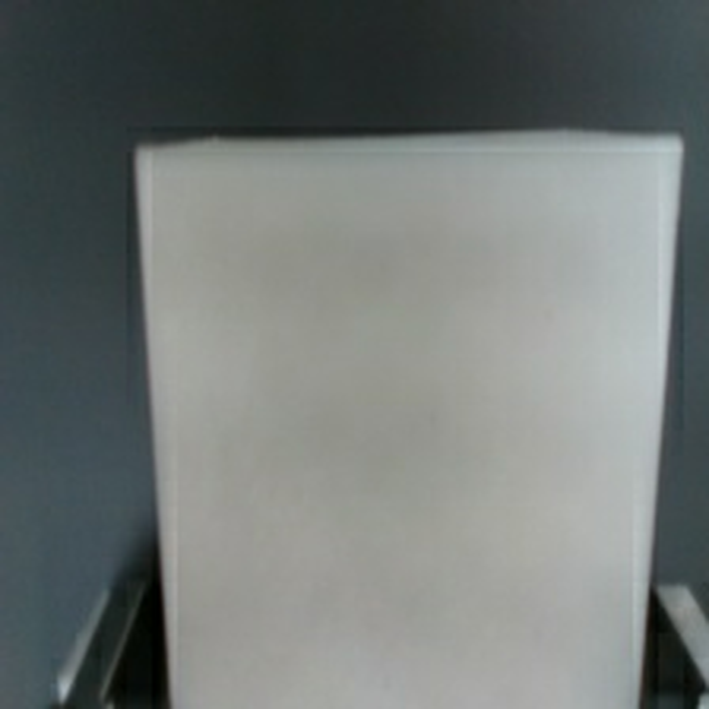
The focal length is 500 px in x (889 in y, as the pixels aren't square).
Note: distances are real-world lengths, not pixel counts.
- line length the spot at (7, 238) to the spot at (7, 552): 5.7 cm
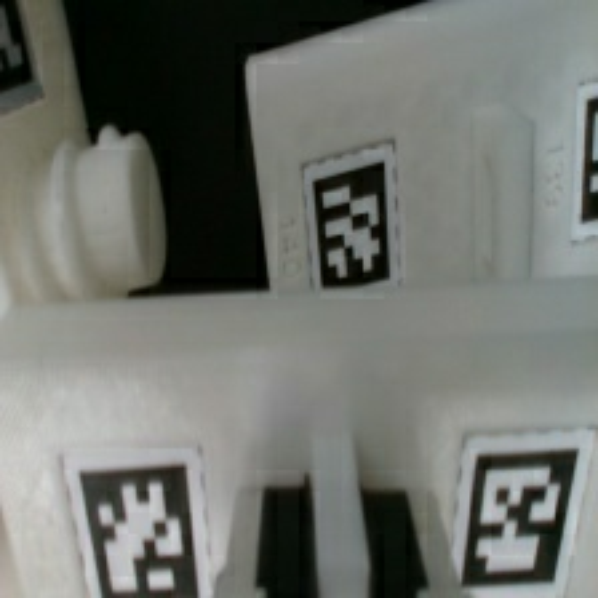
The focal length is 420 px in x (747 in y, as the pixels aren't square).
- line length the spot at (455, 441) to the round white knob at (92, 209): 7.6 cm
